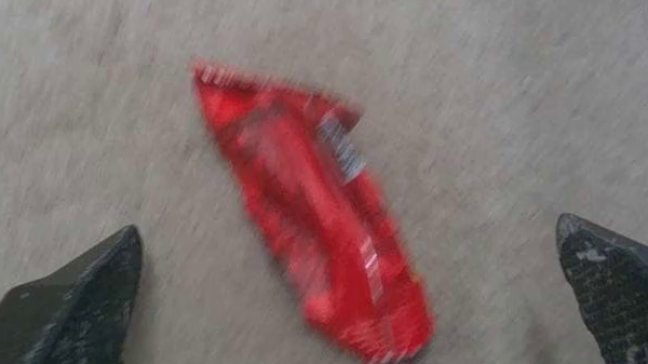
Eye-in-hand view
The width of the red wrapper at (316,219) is 3.2 cm.
